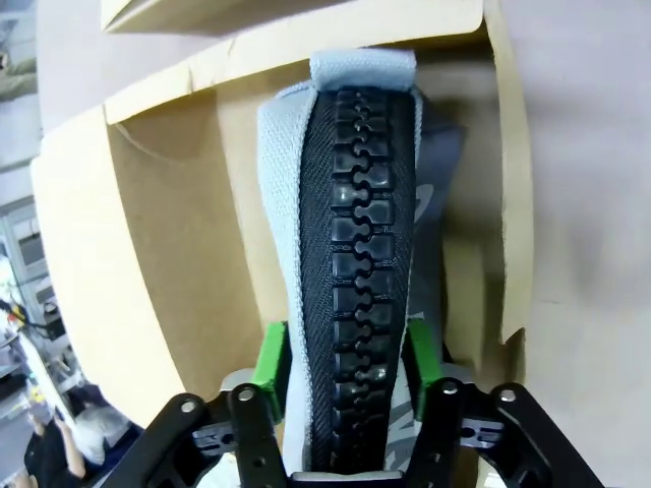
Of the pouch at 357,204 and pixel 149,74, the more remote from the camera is pixel 149,74.
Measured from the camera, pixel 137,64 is 25.4 cm away.
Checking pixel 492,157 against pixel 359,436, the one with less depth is pixel 359,436.
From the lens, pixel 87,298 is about 25.0 cm away.
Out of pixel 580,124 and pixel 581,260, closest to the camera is pixel 580,124.
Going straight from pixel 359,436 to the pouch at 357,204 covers 6.7 cm.
